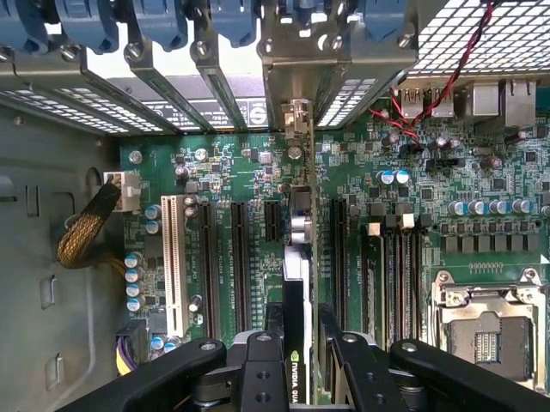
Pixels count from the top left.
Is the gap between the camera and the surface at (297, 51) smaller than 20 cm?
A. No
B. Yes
B. Yes
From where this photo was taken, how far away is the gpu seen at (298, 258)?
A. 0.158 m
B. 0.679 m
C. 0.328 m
A. 0.158 m
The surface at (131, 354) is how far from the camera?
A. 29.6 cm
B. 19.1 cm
B. 19.1 cm
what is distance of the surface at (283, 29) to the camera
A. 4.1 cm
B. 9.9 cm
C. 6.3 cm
B. 9.9 cm
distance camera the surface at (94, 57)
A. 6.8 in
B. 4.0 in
B. 4.0 in
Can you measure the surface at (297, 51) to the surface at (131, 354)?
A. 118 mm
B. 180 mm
B. 180 mm
